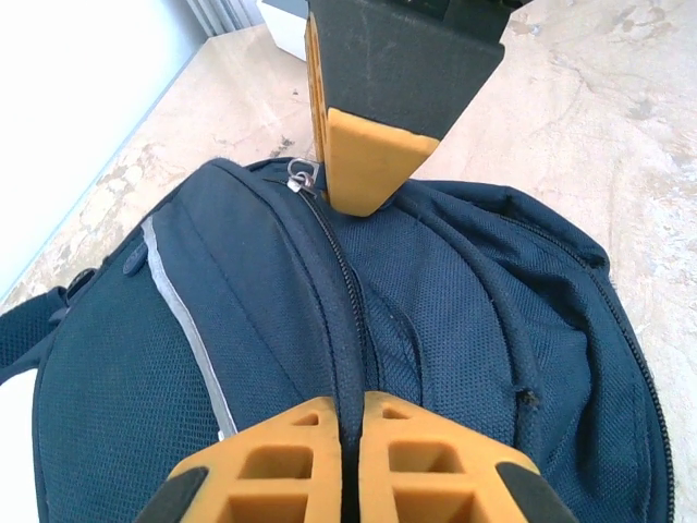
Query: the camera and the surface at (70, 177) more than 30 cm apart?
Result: Yes
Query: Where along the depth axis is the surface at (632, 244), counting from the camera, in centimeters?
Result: The surface at (632, 244) sits about 24.9 cm away.
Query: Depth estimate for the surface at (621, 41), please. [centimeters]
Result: The depth is 35.9 cm.
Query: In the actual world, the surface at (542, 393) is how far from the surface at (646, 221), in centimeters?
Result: About 20.6 cm.
